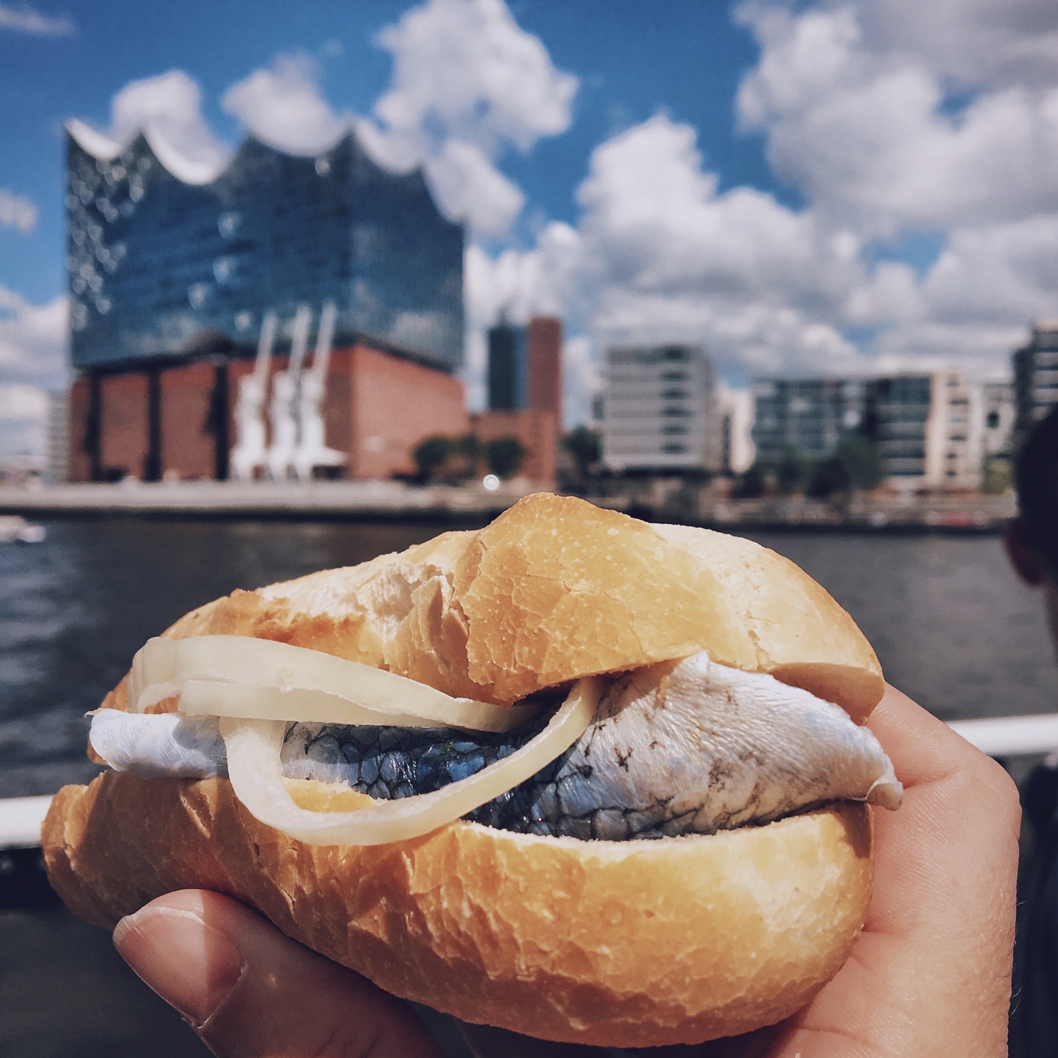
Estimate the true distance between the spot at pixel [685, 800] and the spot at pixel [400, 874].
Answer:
4.3 centimeters
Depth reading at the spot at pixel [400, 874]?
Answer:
13.9 centimeters
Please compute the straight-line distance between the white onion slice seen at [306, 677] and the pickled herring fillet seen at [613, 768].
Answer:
5.0 centimeters
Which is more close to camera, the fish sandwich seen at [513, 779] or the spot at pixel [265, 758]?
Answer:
The fish sandwich seen at [513, 779]
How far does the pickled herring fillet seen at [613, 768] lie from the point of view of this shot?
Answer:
13.3 centimeters
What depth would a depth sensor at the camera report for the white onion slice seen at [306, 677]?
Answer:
14.6 centimeters
